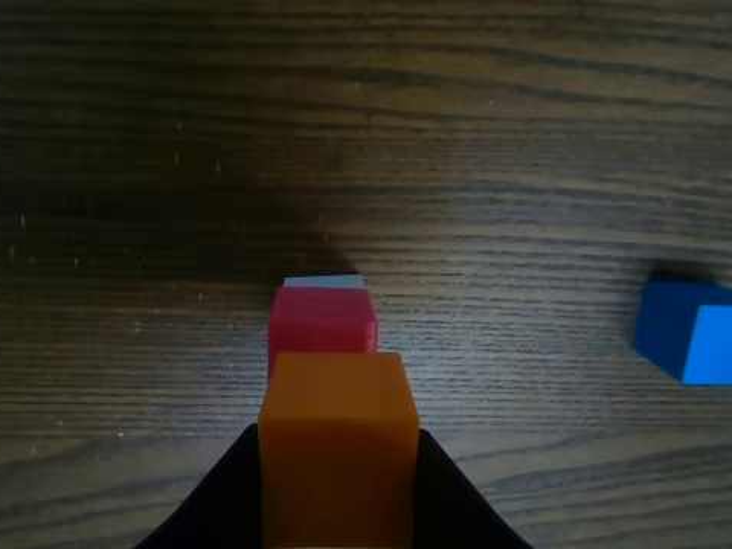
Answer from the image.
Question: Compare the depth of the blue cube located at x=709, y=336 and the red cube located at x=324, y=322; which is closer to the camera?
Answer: The red cube.

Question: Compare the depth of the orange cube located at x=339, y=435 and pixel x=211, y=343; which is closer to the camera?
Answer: The orange cube located at x=339, y=435.

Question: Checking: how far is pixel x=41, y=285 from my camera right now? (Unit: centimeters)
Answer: About 15.6 cm.

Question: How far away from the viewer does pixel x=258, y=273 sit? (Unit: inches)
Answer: About 6.4 in.

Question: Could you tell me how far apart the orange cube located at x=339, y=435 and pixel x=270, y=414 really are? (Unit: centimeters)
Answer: About 1.2 cm.

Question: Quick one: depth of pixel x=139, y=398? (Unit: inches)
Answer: About 6.7 in.

